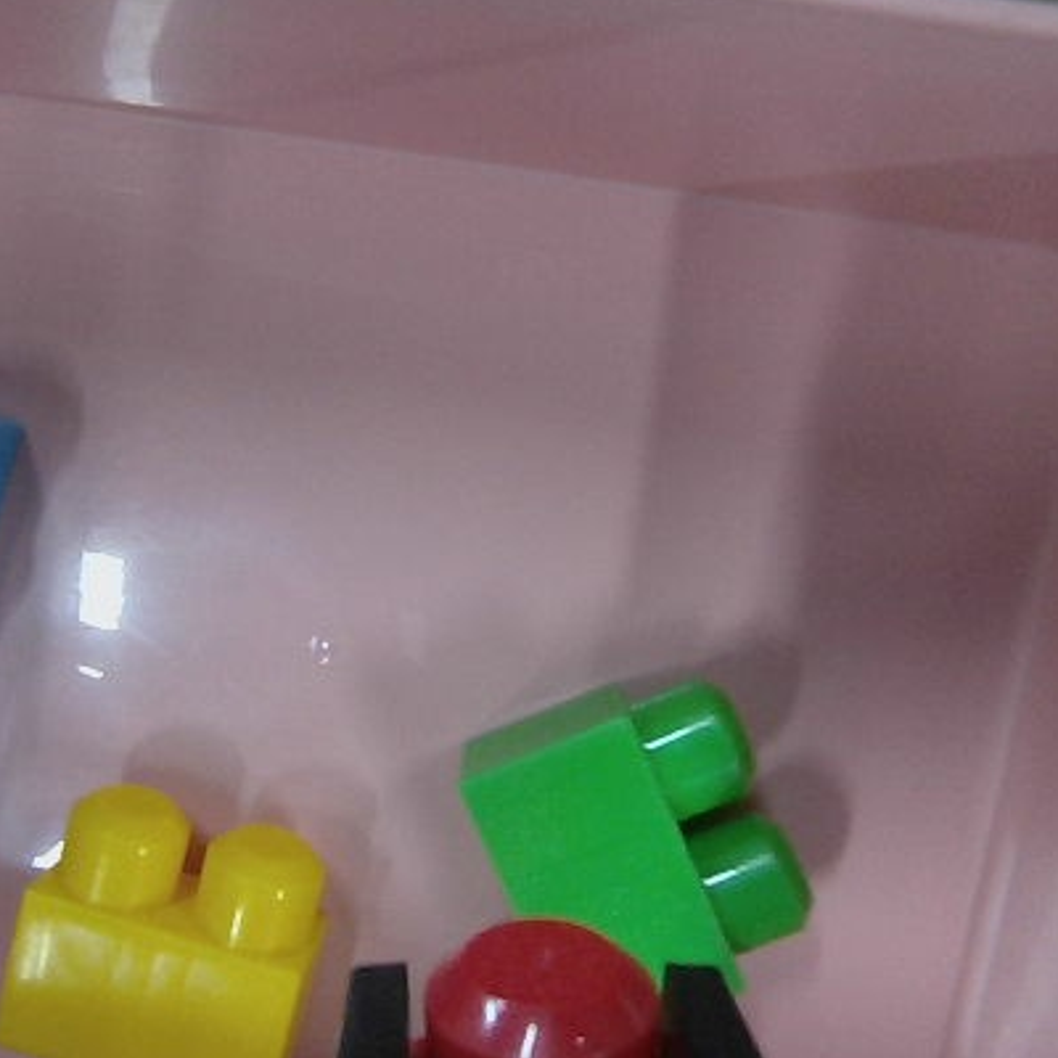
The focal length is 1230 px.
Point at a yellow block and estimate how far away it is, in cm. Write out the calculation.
Pixel: (154, 979)
Edges: (22, 903), (306, 988)
Size in pixels = sqrt((306 - 22)^2 + (988 - 903)^2) = 296 px
Real size ≈ 6.4 cm
Depth = focal length * real size / size in pixels = 1230 * 6.4 / 296 = 26.6 cm
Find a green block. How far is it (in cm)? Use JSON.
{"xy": [583, 794], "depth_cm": 24.8}
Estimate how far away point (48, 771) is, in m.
0.292
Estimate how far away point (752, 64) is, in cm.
18.8
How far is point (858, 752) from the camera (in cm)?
27.4
